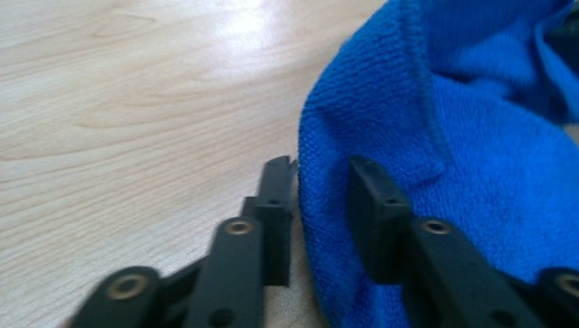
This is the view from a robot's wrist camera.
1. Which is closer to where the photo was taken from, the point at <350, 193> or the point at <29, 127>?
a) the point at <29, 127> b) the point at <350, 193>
b
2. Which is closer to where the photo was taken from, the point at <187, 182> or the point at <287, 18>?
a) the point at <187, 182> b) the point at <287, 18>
a
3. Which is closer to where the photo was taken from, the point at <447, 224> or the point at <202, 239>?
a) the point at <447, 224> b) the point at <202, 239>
a
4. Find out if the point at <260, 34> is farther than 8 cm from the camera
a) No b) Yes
b
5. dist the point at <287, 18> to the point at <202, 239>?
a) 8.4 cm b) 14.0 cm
b
